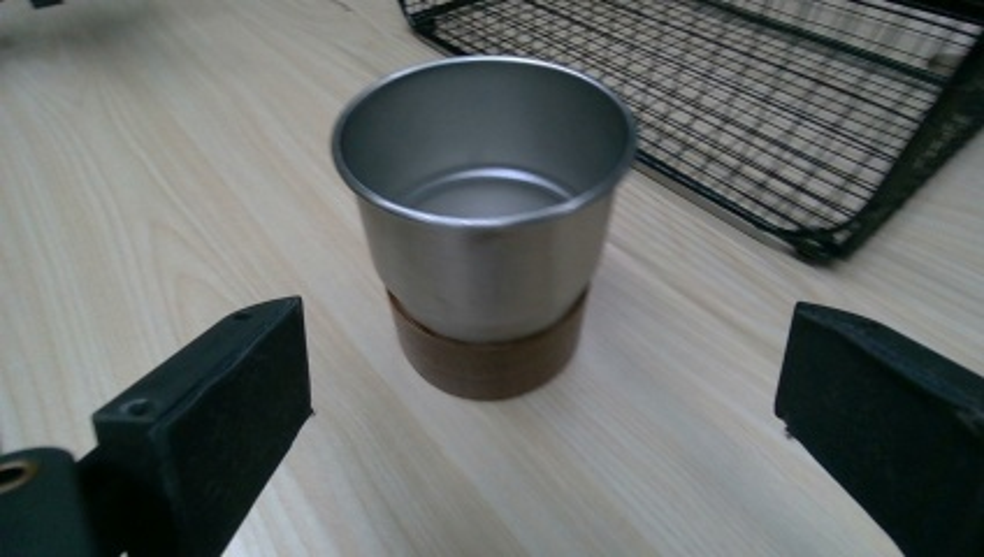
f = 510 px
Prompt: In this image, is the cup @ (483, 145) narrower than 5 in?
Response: Yes.

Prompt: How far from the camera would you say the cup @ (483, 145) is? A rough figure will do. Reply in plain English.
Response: Looks like 7 in.

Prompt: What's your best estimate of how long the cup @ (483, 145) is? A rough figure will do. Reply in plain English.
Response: About 4 in, I think.

